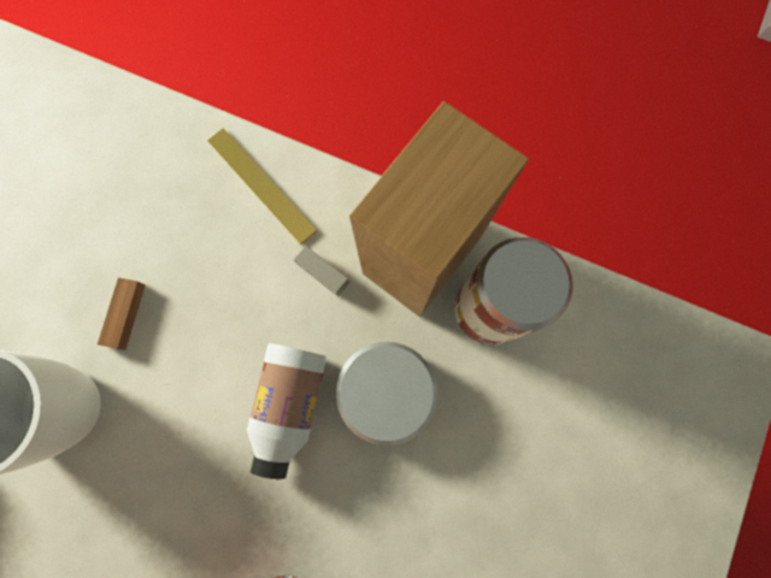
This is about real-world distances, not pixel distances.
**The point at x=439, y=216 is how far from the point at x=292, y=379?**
7.2 in.

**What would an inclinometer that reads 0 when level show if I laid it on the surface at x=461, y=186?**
0°.

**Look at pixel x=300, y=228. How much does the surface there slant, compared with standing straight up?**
90°.

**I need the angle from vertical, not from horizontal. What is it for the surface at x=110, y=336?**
90°.

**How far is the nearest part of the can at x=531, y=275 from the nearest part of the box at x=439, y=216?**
0.5 in.

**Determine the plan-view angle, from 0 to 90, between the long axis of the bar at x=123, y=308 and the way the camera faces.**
13°.

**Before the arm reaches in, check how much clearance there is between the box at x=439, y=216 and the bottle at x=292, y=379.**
3.1 in.

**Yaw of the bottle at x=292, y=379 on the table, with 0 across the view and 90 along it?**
78°.

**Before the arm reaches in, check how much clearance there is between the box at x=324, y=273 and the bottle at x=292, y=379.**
2.2 in.

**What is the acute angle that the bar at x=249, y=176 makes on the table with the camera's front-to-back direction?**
40°.

